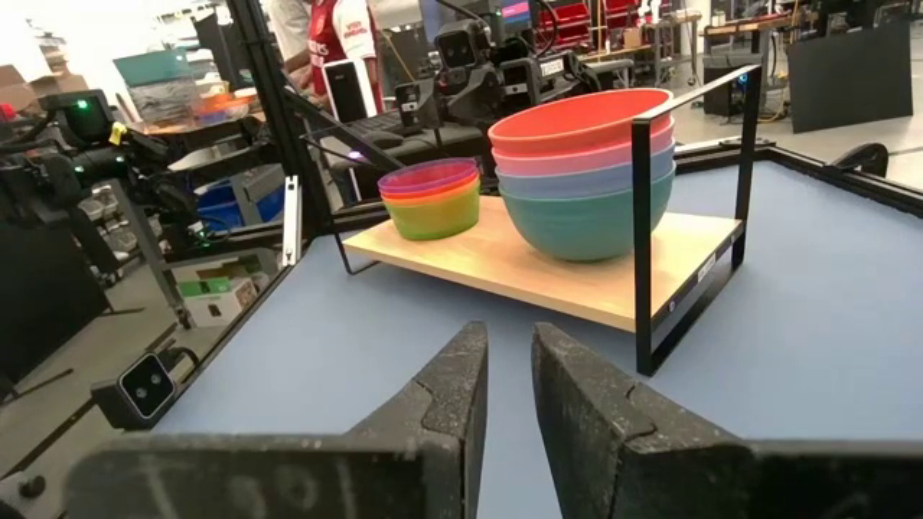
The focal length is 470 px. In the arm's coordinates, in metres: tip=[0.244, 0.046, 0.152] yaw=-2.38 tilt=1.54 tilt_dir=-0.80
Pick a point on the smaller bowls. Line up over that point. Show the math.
Smaller bowls: pixel (430, 198)
Where the gripper would land: below the image
Offset right in the image ≈ -0.063 m
Offset up in the image ≈ 0.409 m
Image right, in the arm's axes = (cos(yaw), sin(yaw)) = (cos(-2.38), sin(-2.38)) = (-0.724, -0.690)
Image up, in the arm's axes = (-sin(yaw), cos(yaw)) = (0.690, -0.724)
Move = offset right · image right + offset up · image up = -0.063 · (-0.724, -0.690) + 0.409 · (0.690, -0.724) = (0.328, -0.253) m
Target = tip + move = (0.244, 0.046) + (0.328, -0.253) = (0.572, -0.207) m
Distance to move = √(0.328² + (-0.253)²) = 0.414 m
Lined up to begin with (within 0.02 m)? 0.414 ≥ 0.02, so no
